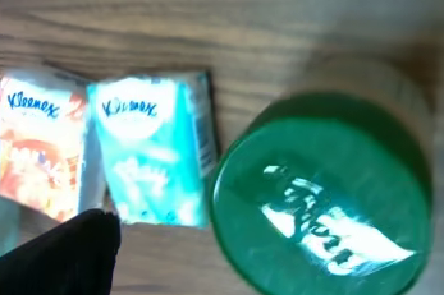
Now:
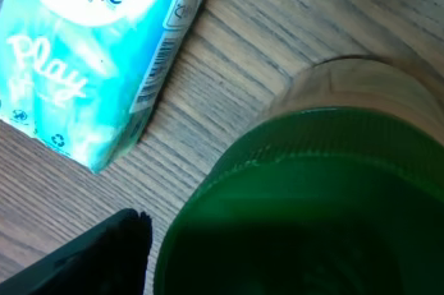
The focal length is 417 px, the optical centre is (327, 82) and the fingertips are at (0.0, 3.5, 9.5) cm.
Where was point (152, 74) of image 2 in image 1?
[202, 146]
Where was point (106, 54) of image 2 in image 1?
[167, 147]
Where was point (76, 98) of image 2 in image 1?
[165, 184]
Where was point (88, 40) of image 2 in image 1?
[153, 144]
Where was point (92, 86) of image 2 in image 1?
[170, 171]
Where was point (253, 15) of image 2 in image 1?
[244, 75]
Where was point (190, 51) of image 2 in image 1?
[221, 120]
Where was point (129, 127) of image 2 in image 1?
[207, 186]
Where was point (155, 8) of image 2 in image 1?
[178, 105]
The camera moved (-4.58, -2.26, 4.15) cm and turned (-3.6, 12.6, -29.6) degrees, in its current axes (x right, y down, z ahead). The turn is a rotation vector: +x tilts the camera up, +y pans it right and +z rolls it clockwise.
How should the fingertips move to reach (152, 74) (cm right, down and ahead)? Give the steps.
In image 1: (202, 146)
Lens distortion: small
Corrected for the turn = (202, 146) rotated by (3.6, -12.6, 29.6) degrees = (87, 24)
Shift in x = 87 − 152 = -65 px
Pixels from centre = 87 − 327 = -240 px
Depth = (focal length × move right − pixels from centre × move ahead) / shift = (417 × (-4.58) − (-240) × 4.15) / (-65) = (-1909.86 − (-996)) / (-65) = -913.86 / (-65) = 14.1 cm
Right of the camera = (x − centre x) × depth / focal length = (152 − 327) × 14.1 / 417 = -5.9 cm
Down from the camera = (y − centre y) × depth / focal length = (74 − 82) × 14.1 / 417 = -0.3 cm
Offset = (right, down, depth) − fingertips = (-5.9, -0.3, 14.1) − (0.0, 3.5, 9.5) = (-5.9, -3.8, 4.6) cm
If I closed now, would that point be between the fingertips? no
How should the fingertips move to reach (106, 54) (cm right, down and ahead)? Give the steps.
In image 1: (167, 147)
Lens distortion: small
Corrected for the turn = (167, 147) rotated by (3.6, -12.6, 29.6) degrees = (48, 5)
Shift in x = 48 − 106 = -58 px
Pixels from centre = 48 − 327 = -279 px
Depth = (focal length × move right − pixels from centre × move ahead) / shift = (417 × (-4.58) − (-279) × 4.15) / (-58) = (-1909.86 − (-1157.85)) / (-58) = -752.01 / (-58) = 13.0 cm
Right of the camera = (x − centre x) × depth / focal length = (106 − 327) × 13.0 / 417 = -6.9 cm
Down from the camera = (y − centre y) × depth / focal length = (54 − 82) × 13.0 / 417 = -0.9 cm
Offset = (right, down, depth) − fingertips = (-6.9, -0.9, 13.0) − (0.0, 3.5, 9.5) = (-6.9, -4.4, 3.5) cm
If I closed now, would that point be between the fingertips? no
